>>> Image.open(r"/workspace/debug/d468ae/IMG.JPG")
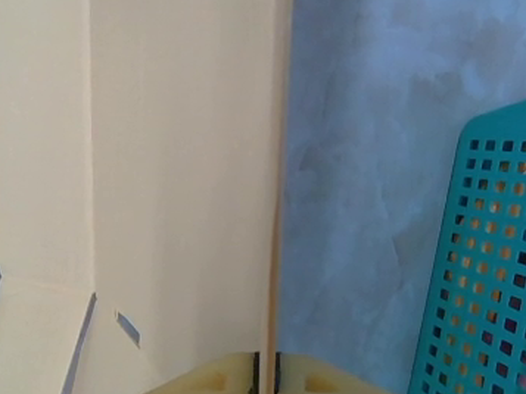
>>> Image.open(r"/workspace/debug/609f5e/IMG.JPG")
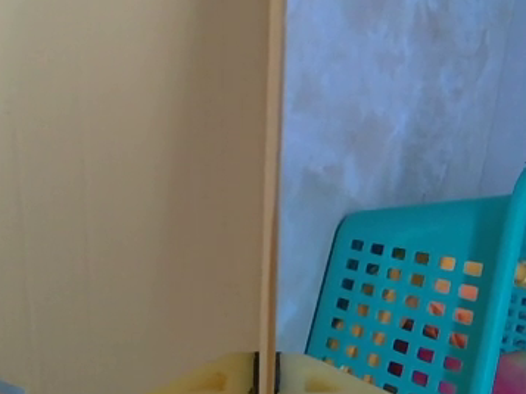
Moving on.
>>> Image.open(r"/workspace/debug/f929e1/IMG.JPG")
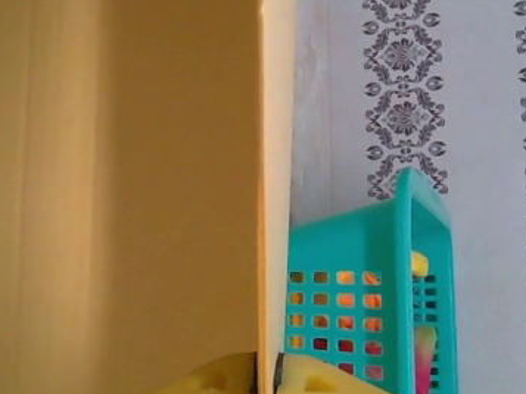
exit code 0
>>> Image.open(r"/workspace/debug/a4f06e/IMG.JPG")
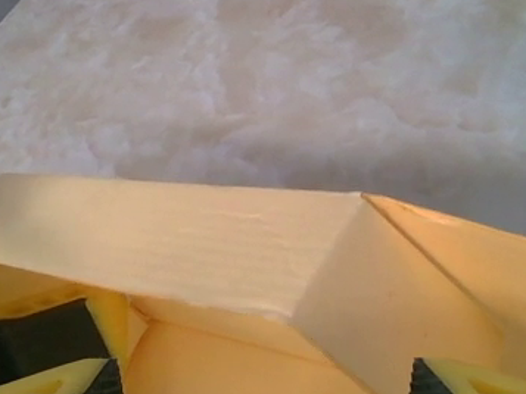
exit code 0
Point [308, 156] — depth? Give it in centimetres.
33.9 cm.
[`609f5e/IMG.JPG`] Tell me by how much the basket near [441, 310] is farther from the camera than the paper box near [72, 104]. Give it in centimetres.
12.9 cm.
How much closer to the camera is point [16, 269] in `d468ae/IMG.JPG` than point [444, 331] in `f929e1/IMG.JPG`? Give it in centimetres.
27.9 cm.
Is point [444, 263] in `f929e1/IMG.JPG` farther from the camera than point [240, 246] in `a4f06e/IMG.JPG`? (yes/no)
Yes.
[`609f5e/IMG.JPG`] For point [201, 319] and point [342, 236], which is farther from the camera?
Point [342, 236].
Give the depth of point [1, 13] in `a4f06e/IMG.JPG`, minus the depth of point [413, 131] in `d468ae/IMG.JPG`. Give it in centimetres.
31.6 cm.
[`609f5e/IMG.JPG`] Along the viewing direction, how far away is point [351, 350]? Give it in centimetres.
29.6 cm.
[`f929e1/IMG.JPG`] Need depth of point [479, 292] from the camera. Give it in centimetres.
48.6 cm.
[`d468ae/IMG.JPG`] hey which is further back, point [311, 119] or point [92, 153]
Point [311, 119].
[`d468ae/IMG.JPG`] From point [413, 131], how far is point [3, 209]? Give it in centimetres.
21.7 cm.
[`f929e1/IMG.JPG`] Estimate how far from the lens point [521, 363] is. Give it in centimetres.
47.1 cm.
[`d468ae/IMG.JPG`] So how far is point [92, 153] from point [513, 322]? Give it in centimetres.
20.8 cm.
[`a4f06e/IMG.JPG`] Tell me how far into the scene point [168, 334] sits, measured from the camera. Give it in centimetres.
28.4 cm.
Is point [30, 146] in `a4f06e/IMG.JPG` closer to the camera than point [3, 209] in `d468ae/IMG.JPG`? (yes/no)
No.
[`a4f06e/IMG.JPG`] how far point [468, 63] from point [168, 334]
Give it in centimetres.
22.3 cm.
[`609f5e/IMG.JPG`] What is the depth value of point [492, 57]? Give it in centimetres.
48.9 cm.
